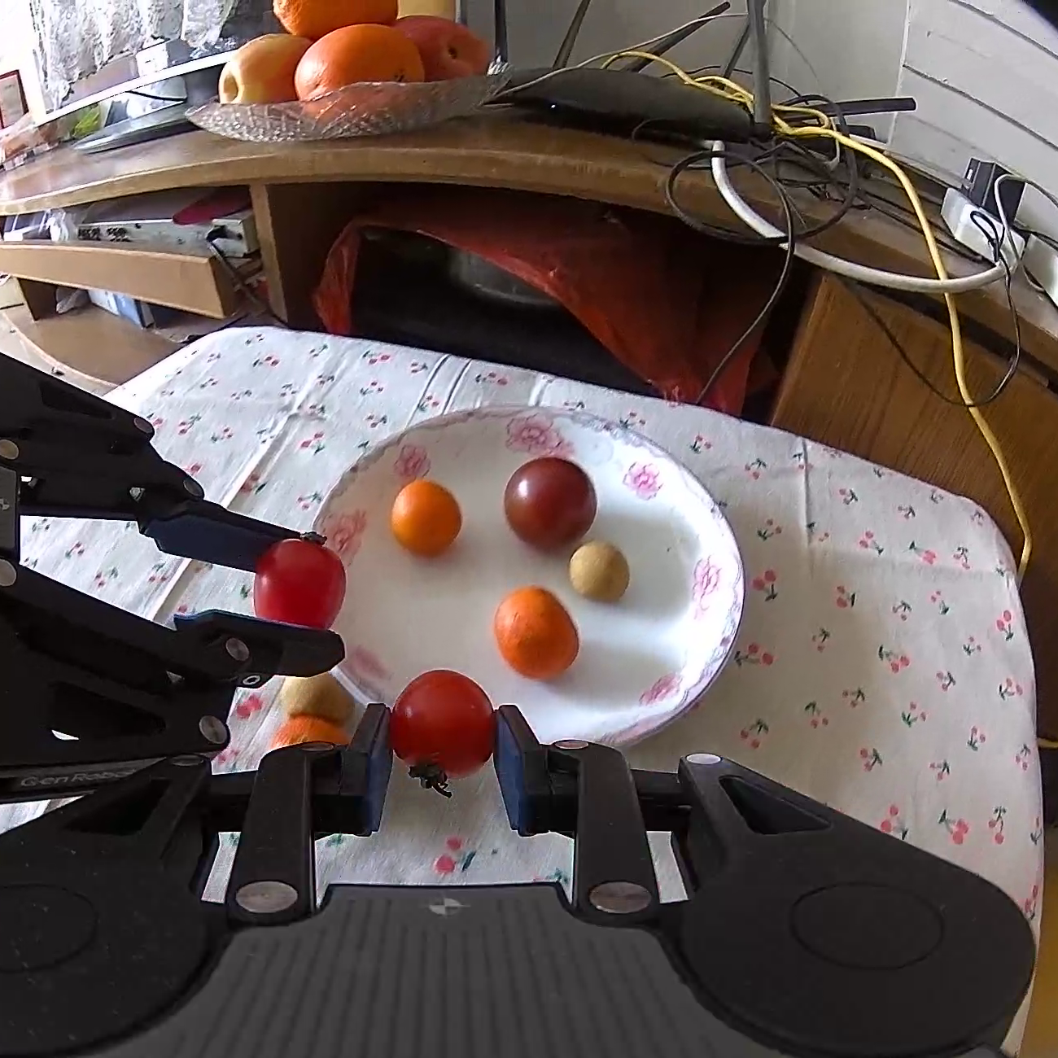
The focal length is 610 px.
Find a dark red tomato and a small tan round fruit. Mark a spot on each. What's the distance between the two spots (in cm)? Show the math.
Dark red tomato: pixel (298, 574), depth ≈ 18.0 cm
Small tan round fruit: pixel (601, 574), depth ≈ 24.4 cm
Gap in the image plane ≈ 10.9 cm
Depth gap = 24.4 - 18.0 = 6.4 cm
Straight-line distance = √(gap in the image plane² + depth gap²) = √(10.9² + 6.4²) = 12.6 cm
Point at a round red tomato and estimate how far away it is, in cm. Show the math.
Position in the image: (443, 718)
Opposite edges: (409, 682), (476, 771)
Size in the image = √((476 - 409)² + (771 - 682)²) = 111 px
Actual size ≈ 2.7 cm
Depth = focal length · actual size / size in the image = 610 · 2.7 / 111 = 14.8 cm
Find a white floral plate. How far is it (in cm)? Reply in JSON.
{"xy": [655, 648], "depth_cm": 23.7}
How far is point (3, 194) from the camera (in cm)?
54.7
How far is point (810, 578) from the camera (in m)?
0.262
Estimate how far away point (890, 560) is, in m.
0.259
